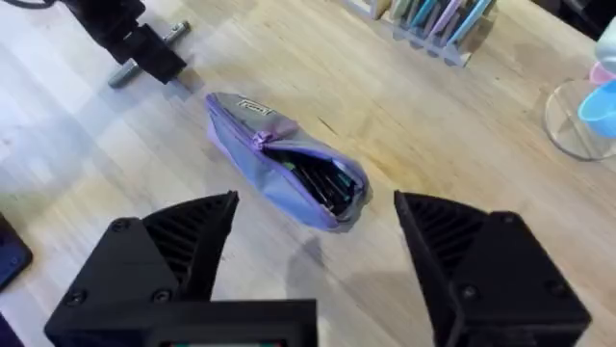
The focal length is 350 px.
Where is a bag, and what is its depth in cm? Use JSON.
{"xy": [313, 181], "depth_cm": 37.5}
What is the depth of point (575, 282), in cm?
39.2
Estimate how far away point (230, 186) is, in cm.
45.3
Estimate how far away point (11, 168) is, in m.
0.486
